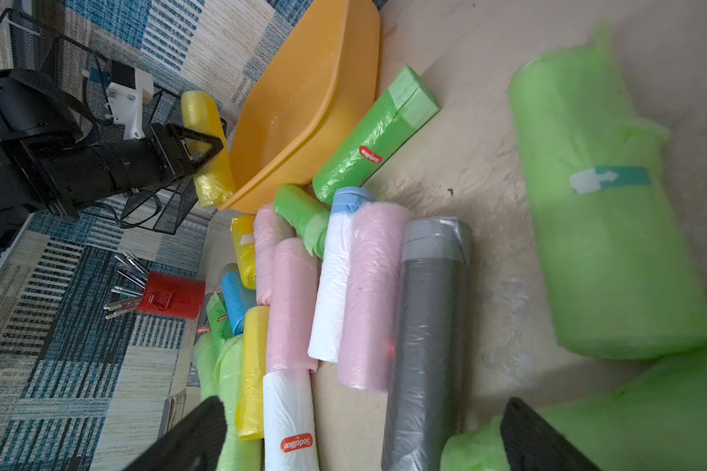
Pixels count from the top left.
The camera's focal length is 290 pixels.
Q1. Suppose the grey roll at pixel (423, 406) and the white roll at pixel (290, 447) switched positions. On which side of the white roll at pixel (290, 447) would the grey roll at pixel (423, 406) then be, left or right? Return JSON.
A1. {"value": "left"}

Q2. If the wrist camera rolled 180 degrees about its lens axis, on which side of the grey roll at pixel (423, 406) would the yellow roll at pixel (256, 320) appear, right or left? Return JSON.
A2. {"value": "right"}

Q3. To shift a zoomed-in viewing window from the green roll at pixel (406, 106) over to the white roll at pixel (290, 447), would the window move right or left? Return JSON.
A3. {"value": "left"}

